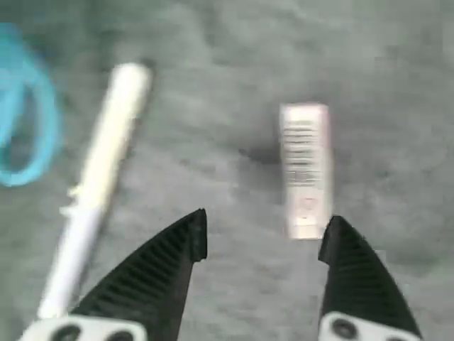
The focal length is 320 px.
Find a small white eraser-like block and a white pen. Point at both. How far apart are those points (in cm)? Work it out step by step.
Small white eraser-like block: at (304, 166), depth ≈ 13.2 cm
White pen: at (99, 184), depth ≈ 14.3 cm
Offset in the image plane ≈ 9.0 cm
Depth offset = 14.3 − 13.2 = 1.1 cm
Straight-line distance = √(offset in the image plane² + depth offset²) = √(9.0² + 1.1²) = 9.1 cm
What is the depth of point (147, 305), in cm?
8.2
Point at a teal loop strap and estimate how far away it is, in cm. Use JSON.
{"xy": [20, 127], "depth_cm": 14.5}
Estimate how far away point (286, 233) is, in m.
0.16
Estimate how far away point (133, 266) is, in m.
0.09
